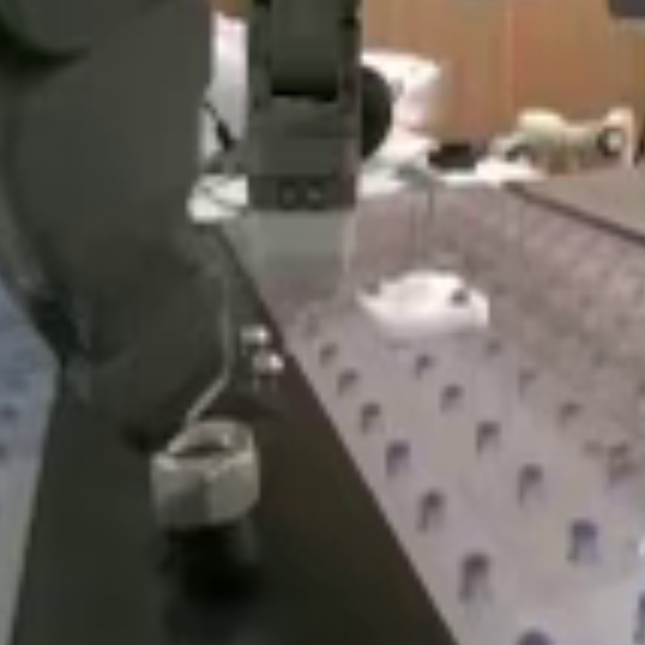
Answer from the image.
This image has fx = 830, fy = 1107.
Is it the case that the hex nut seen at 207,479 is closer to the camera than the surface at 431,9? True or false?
true

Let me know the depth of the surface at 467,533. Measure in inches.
6.9

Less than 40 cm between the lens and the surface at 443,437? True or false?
true

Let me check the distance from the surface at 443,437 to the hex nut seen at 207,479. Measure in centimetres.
8.3

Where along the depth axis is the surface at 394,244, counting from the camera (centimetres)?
40.1

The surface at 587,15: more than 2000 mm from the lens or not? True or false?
true

